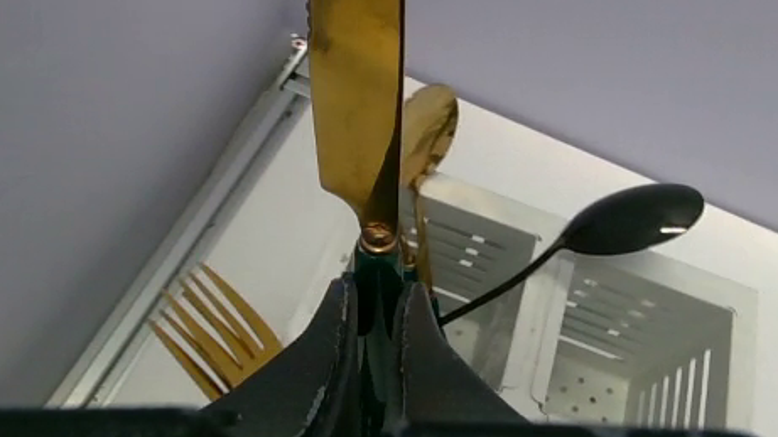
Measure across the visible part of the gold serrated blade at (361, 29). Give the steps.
Physical size ≈ 1.4 cm
Endpoints: (309, 29), (402, 29)
Size in the image = 402 - 309 = 93 px
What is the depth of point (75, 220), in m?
0.347
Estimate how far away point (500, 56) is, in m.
0.463
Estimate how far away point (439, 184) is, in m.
0.299
